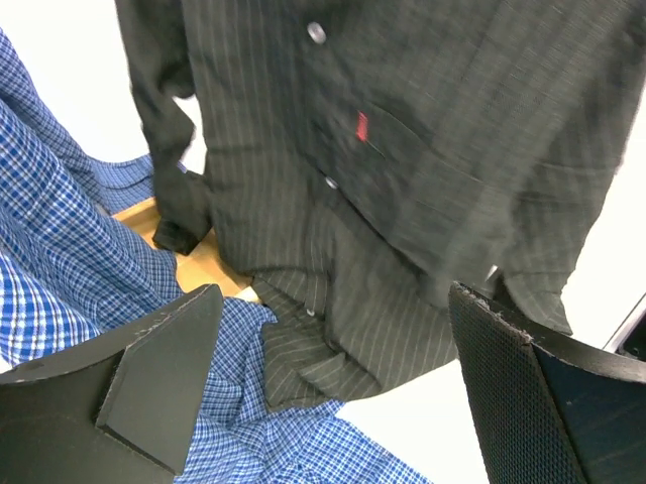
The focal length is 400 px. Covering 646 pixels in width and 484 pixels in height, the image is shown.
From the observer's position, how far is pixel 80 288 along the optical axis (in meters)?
0.292

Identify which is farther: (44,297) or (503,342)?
(44,297)

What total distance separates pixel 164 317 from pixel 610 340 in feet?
1.892

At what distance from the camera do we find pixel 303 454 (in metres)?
0.395

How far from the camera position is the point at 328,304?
431mm

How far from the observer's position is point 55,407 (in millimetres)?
63

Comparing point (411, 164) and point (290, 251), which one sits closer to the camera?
point (411, 164)

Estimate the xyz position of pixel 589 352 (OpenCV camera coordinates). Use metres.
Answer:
(0.055, 0.023, 0.083)

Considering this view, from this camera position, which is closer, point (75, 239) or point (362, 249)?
point (75, 239)

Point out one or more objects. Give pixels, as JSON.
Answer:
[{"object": "red tag", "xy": [361, 127]}]

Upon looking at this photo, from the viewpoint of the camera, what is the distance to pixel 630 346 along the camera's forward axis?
1.623 ft

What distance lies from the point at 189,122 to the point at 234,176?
81 millimetres

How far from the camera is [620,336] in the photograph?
504mm

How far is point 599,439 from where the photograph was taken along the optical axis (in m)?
0.063

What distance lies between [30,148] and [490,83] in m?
0.277

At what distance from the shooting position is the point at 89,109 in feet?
2.047

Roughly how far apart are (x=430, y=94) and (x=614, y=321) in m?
0.451

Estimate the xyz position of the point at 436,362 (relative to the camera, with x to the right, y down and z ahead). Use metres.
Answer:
(0.118, 0.131, 0.429)
